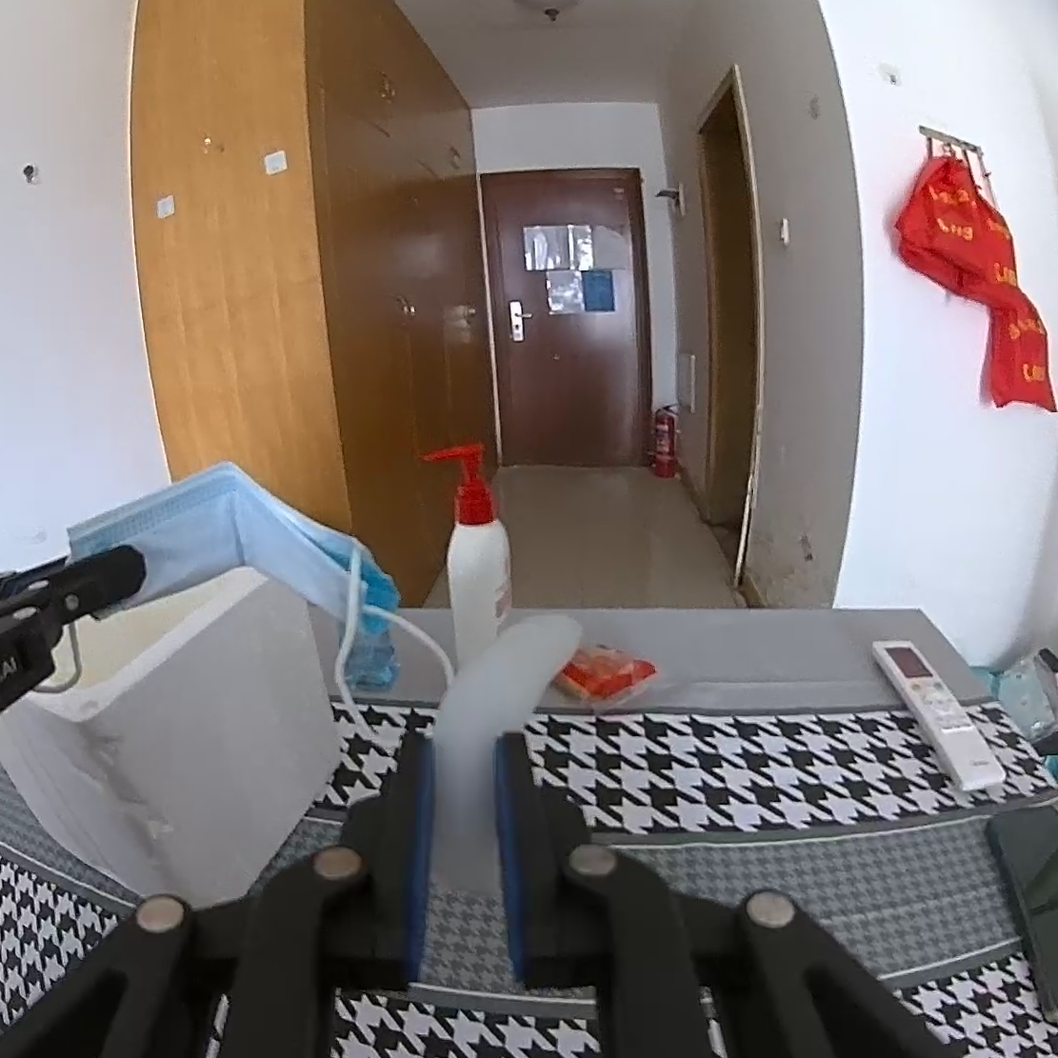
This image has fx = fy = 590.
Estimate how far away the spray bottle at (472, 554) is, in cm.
39.6
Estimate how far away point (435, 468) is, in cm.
237.7
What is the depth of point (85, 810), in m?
0.247
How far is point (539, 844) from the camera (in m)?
0.080
